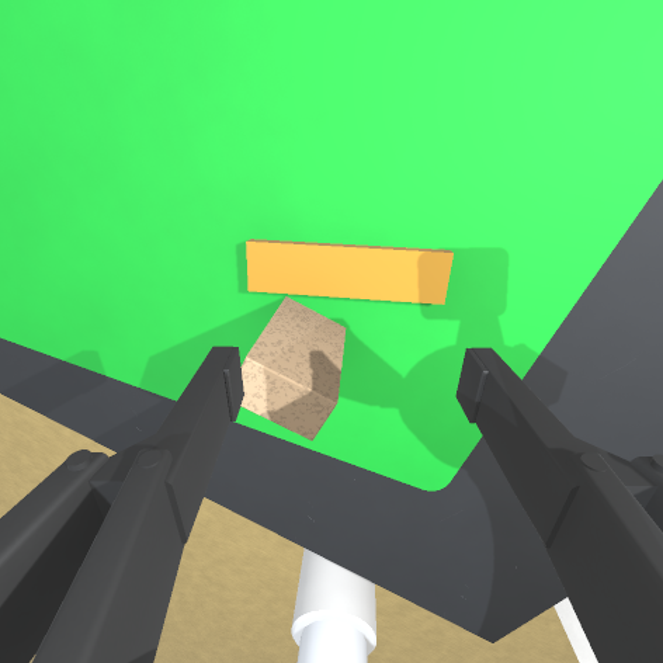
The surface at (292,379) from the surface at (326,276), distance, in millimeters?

90

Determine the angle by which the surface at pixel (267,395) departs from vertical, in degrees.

90

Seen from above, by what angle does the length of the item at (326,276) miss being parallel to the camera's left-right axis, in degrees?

3

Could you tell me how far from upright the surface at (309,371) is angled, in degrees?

0

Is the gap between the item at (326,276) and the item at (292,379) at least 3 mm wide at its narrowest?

Yes

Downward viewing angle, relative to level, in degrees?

67

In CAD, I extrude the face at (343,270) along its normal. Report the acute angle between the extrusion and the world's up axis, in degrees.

0

